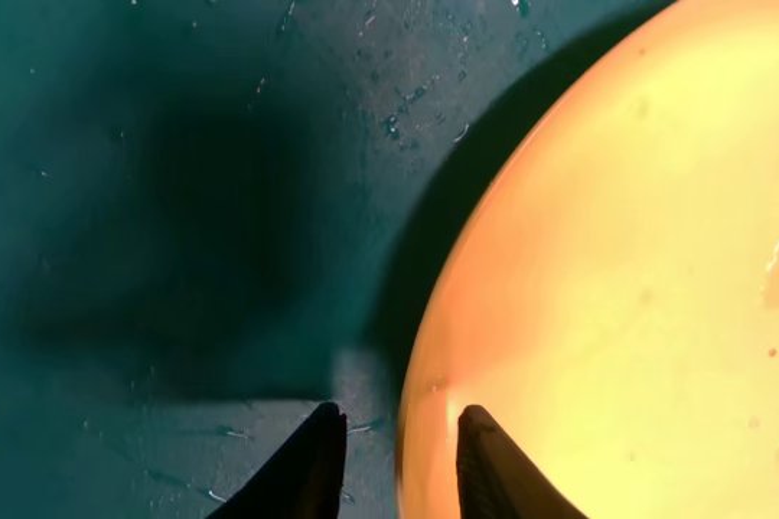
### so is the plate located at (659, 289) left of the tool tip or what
No

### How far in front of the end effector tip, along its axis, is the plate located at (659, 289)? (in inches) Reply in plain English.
The plate located at (659, 289) lies ahead of the gripper tips, along the gripper axis, by 1.1 inches.

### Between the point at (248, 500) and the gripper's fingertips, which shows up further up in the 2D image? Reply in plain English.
The gripper's fingertips are further up in the 2D image.

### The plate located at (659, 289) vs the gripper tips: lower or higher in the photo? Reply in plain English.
In the photo, the plate located at (659, 289) appears higher than the gripper tips.

